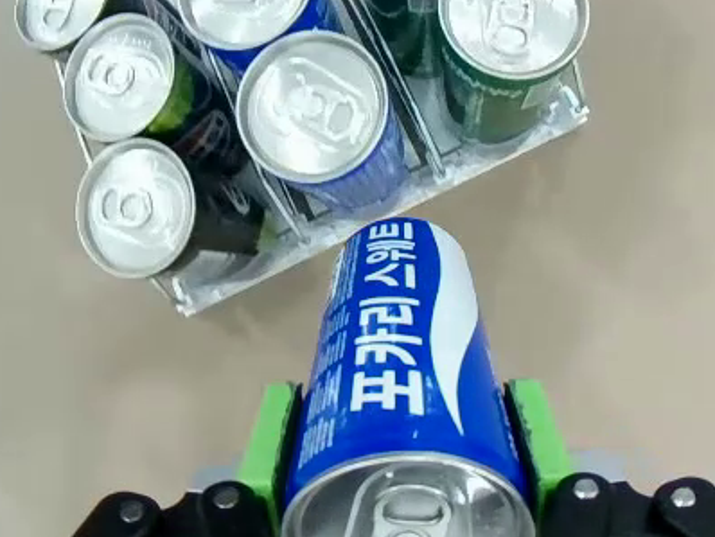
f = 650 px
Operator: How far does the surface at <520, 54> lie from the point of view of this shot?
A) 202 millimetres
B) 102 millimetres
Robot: A
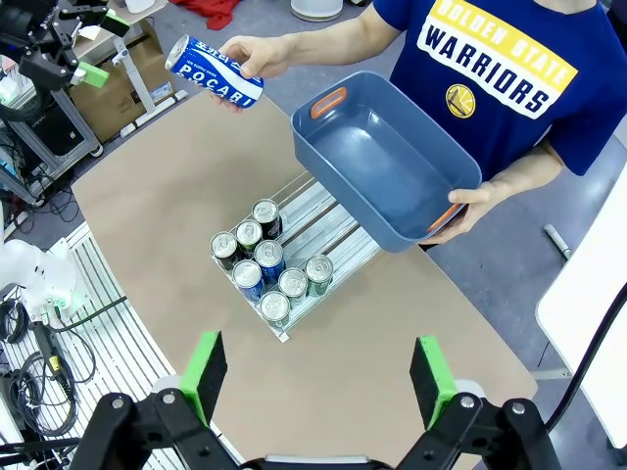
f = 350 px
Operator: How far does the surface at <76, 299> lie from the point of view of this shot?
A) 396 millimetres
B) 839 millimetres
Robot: B
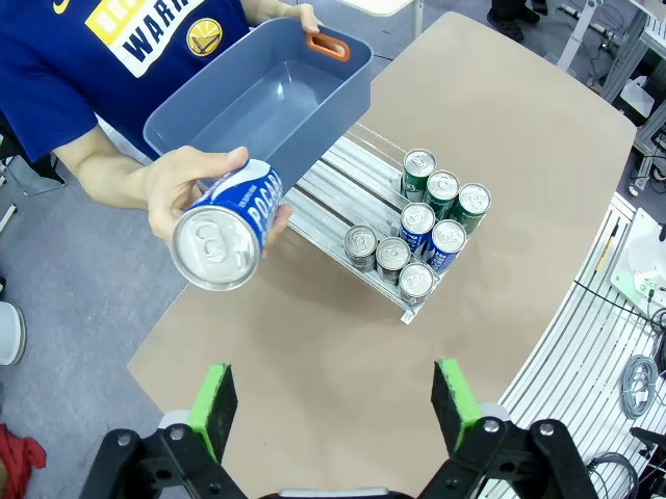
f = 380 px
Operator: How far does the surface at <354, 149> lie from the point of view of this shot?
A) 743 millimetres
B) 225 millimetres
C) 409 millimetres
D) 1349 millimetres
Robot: A
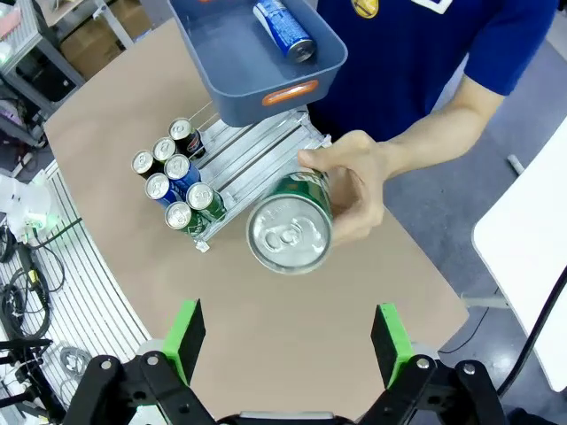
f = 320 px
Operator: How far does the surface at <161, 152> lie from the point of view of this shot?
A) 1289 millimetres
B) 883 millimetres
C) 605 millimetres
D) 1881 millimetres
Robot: C
